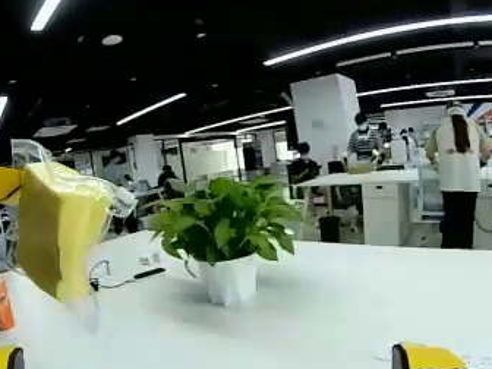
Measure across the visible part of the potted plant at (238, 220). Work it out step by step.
Actual size ≈ 27.9 cm
Endpoints: (195, 260), (280, 183)
Size in pixels = sqrt((280 - 195)^2 + (260 - 183)^2) = 115 px
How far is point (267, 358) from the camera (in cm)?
52.0
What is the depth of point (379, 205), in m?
2.804
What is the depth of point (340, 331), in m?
0.549
